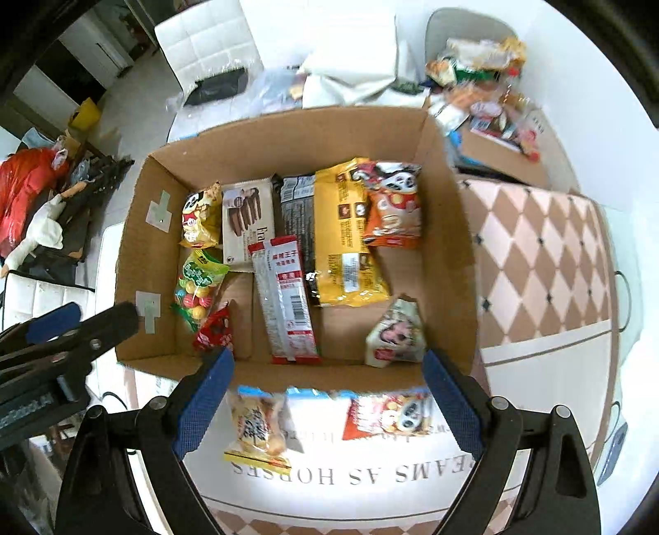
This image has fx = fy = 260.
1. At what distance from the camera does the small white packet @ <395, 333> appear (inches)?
8.8 in
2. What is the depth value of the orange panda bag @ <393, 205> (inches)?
9.0 in
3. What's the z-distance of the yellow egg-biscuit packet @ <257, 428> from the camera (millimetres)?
226 mm
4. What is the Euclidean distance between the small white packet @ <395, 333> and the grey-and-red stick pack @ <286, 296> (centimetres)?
10.9 cm
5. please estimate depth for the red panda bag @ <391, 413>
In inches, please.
8.6 in
